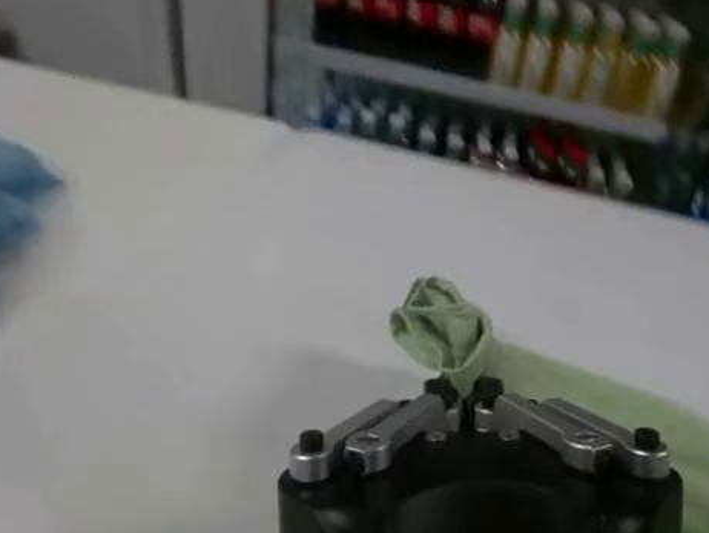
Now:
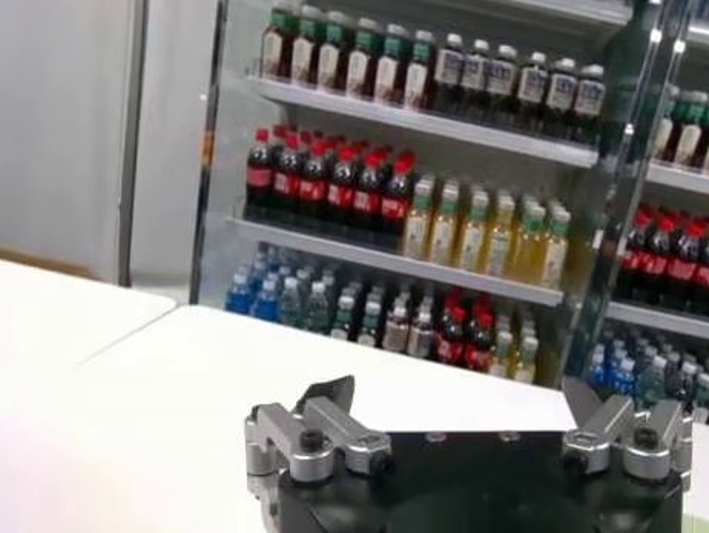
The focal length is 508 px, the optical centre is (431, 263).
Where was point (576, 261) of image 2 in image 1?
[690, 91]
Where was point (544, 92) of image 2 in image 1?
out of view
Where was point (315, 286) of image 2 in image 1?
[393, 119]
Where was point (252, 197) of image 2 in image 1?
[322, 16]
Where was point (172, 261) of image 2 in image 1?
[232, 97]
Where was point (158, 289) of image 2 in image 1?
hidden
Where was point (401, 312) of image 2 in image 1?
[485, 147]
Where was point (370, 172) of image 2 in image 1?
out of view
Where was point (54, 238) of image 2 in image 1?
[110, 74]
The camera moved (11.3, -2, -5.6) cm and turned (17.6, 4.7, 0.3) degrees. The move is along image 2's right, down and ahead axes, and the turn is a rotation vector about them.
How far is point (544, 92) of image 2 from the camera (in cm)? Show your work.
In image 1: out of view, so can't triangulate
Depth: about 128.3 cm
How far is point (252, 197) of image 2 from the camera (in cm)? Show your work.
In image 1: (322, 16)
Lens distortion: small
Corrected for the turn = (322, 16) rotated by (-17.6, -4.7, -0.3) degrees = (289, 186)
Parallax in x = 289 - 252 = 37 px
Pixels from centre = 289 - 431 = -142 px
Depth = (focal length * move right - pixels from centre * move ahead) / parallax = (508 * 11.3 - (-142) * (-5.6)) / 37 = (5740.4 - 795.2) / 37 = 4945.2 / 37 = 133.7 cm
